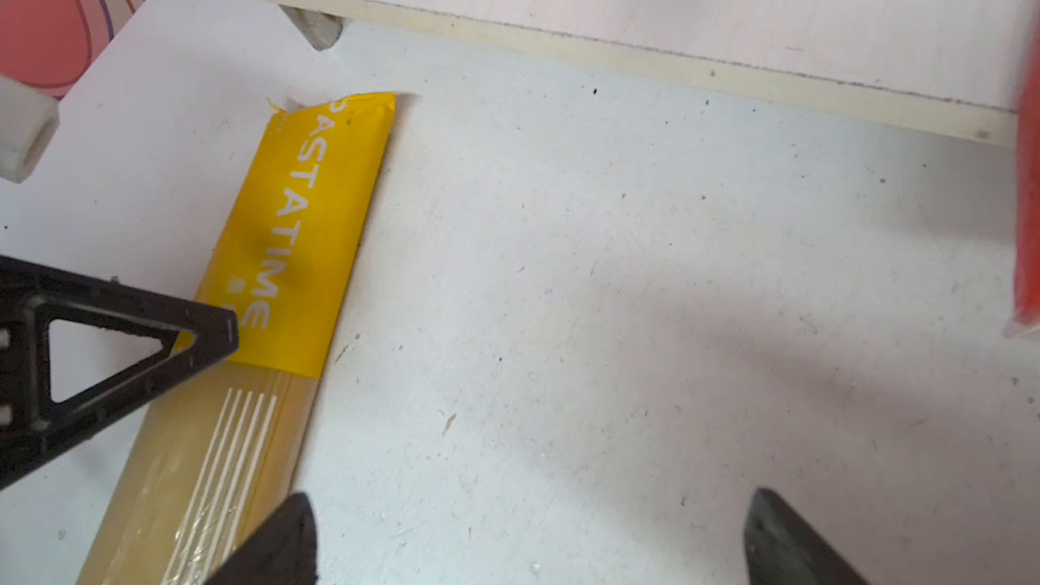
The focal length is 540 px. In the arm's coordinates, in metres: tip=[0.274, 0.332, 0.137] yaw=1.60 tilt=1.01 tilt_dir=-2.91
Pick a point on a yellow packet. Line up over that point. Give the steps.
Yellow packet: pixel (209, 467)
Spot straight below the gripper: (620, 528)
Error right in the image ≈ -0.174 m
Error up in the image ≈ 0.024 m
Image right, in the arm's axes = (cos(yaw), sin(yaw)) = (cos(1.60), sin(1.60)) = (-0.029, 1.000)
Image up, in the arm's axes = (-sin(yaw), cos(yaw)) = (-1.000, -0.029)
Move = error right × image right + error up × image up = -0.174 × (-0.029, 1.000) + 0.024 × (-1.000, -0.029) = (-0.019, -0.175) m
Target = tip + move = (0.274, 0.332) + (-0.019, -0.175) = (0.255, 0.157) m
Distance to move = √((-0.019)² + (-0.175)²) = 0.176 m
Lined up to begin with (within 0.02 m)? 0.176 ≥ 0.02, so no
